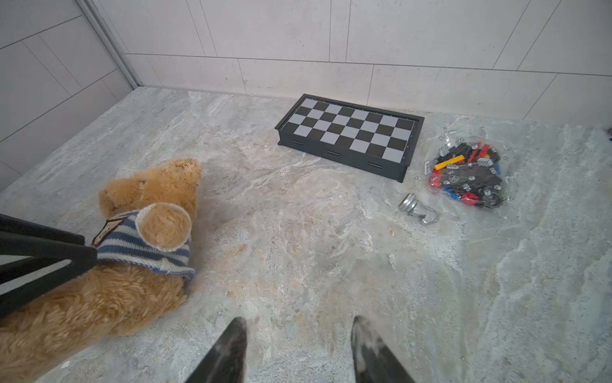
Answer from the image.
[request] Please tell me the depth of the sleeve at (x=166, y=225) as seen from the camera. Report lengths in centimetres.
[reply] 22.8 cm
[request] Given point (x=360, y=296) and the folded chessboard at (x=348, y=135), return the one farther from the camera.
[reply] the folded chessboard at (x=348, y=135)
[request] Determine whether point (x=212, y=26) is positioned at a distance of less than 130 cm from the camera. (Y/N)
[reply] Y
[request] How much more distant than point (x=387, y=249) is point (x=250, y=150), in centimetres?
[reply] 14.8 cm
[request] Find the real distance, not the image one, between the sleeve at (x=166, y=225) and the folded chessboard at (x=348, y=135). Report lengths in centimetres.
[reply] 31.2 cm
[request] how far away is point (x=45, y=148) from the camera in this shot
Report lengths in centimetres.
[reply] 55.9 cm
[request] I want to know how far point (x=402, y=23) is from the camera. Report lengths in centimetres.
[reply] 39.6 cm
